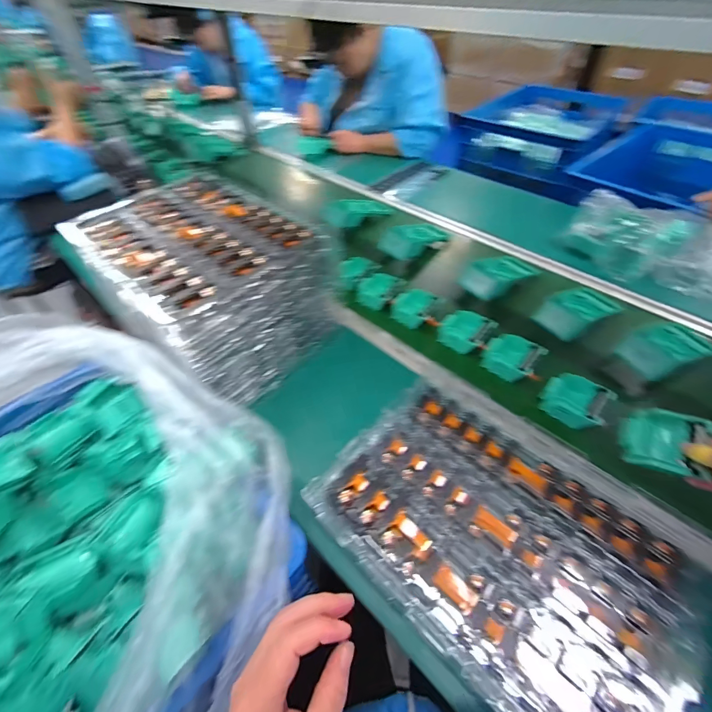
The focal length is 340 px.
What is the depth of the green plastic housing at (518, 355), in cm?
59.9
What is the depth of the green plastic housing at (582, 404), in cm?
53.7
